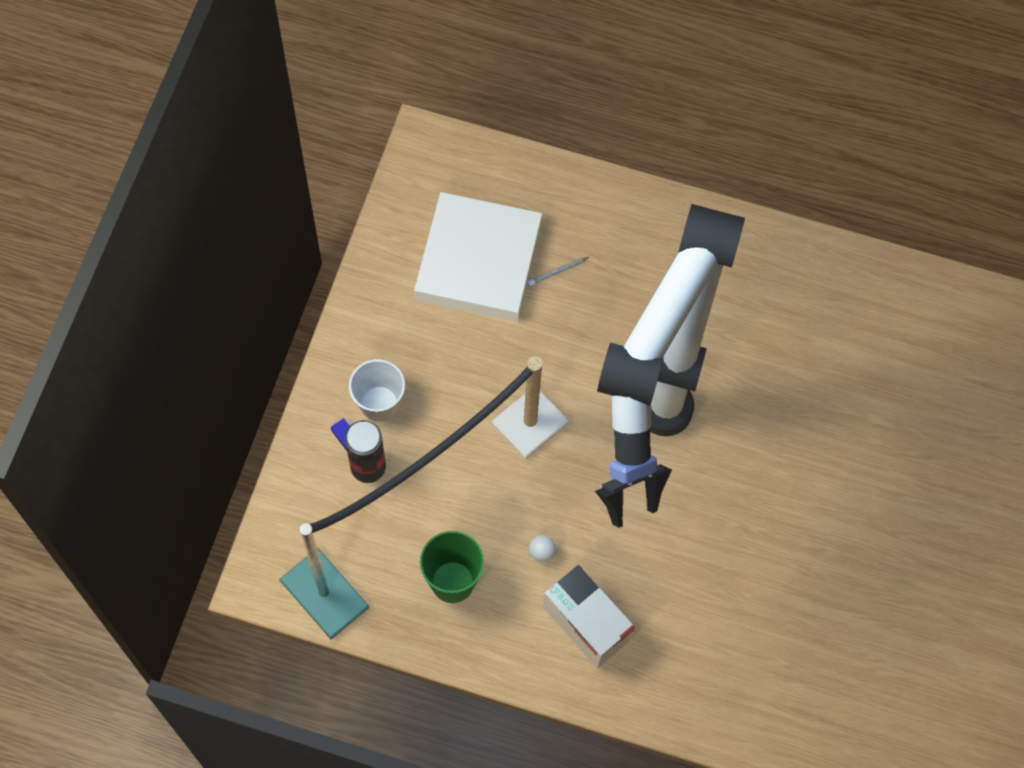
Could you estimate how far the box at column 478, row 257 is from the camera?
(a) 286cm
(b) 959cm
(c) 523cm
Answer:
a
What's the distance from my viewpoint to the cup at column 377, row 389?
(a) 602cm
(b) 281cm
Answer:
b
Does pixel column 296, row 723 lie beyond 200cm of the camera?
(a) Yes
(b) No
Answer:
a
From where the camera is, is pixel column 675, row 295 the more distant one compared to the ball at column 542, row 548?
(a) No
(b) Yes
Answer:
a
Please identify which of pixel column 965, row 78 and the pencil at column 556, row 271 is nearest the camera.
(a) pixel column 965, row 78
(b) the pencil at column 556, row 271
Answer:
b
